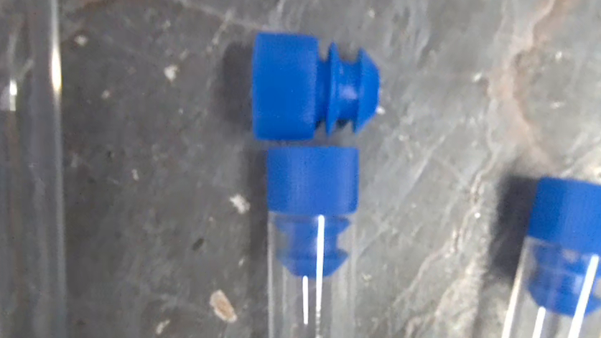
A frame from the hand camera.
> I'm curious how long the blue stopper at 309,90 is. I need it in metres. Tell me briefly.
Probably 0.021 m.
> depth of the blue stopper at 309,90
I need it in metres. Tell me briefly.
Approximately 0.075 m.
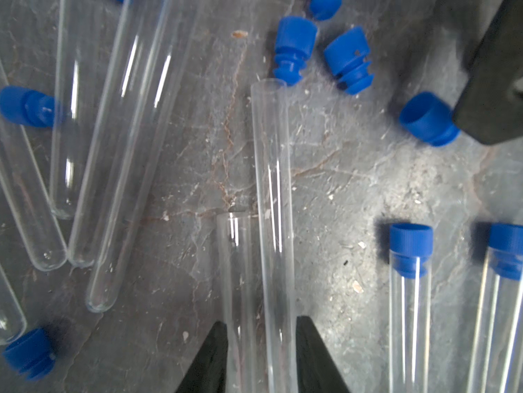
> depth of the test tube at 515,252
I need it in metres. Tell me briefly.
Approximately 0.093 m.
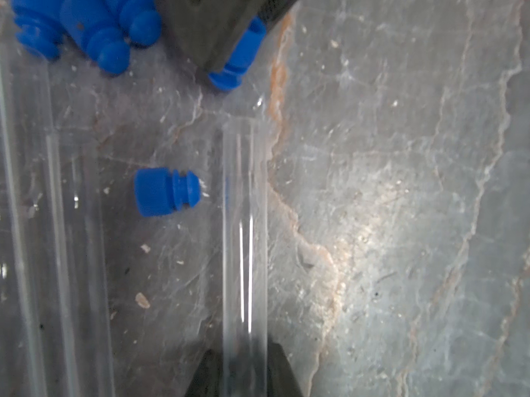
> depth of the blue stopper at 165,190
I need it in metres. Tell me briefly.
Approximately 0.084 m.
